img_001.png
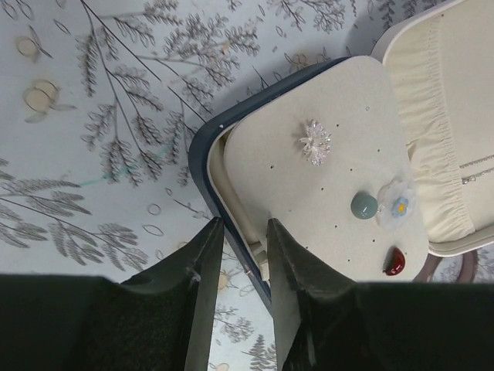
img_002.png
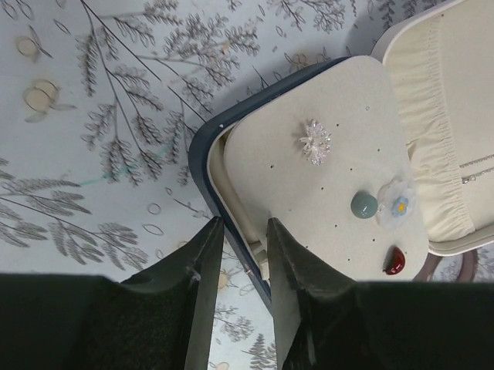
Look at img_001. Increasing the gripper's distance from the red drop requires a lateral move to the left.
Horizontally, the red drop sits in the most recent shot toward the right.
